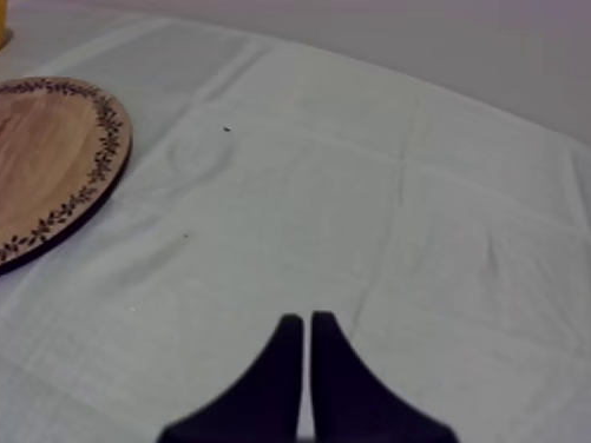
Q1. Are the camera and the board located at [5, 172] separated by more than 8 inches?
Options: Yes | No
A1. Yes

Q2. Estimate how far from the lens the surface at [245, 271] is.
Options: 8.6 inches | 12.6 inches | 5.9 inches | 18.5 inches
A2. 12.6 inches

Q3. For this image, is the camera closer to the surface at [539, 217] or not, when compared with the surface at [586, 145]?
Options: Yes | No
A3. Yes

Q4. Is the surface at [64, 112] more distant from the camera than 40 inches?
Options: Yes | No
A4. No

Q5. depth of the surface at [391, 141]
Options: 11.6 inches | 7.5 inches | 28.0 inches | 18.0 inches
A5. 18.0 inches

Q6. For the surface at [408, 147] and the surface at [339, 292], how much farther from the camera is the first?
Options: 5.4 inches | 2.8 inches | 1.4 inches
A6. 5.4 inches

